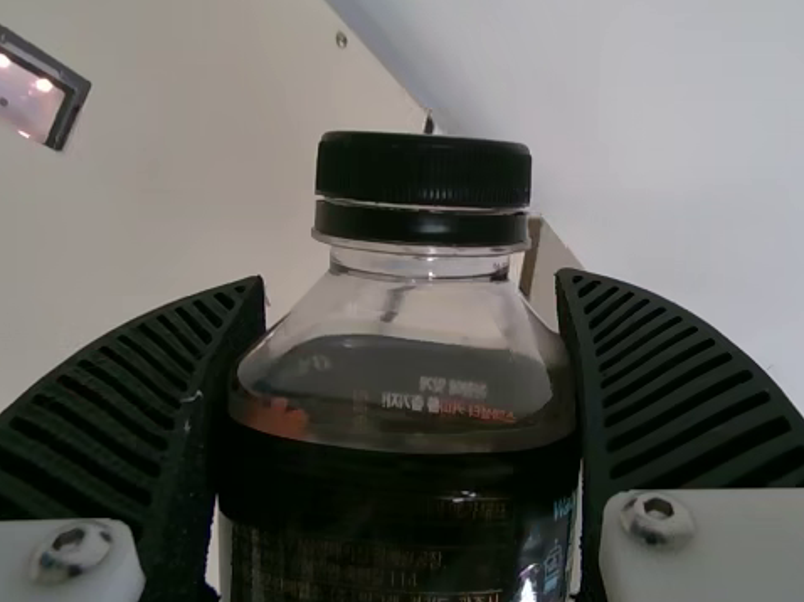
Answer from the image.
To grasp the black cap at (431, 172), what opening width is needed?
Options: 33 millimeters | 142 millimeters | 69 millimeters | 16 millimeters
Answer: 16 millimeters
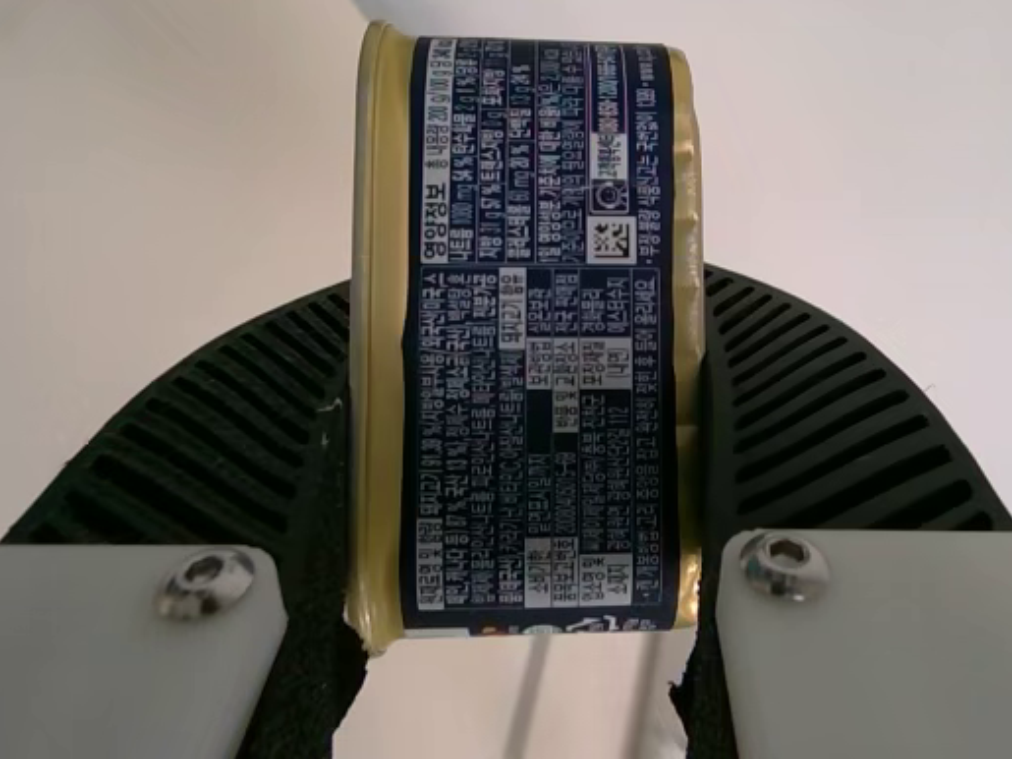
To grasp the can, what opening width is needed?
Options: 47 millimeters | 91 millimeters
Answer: 47 millimeters
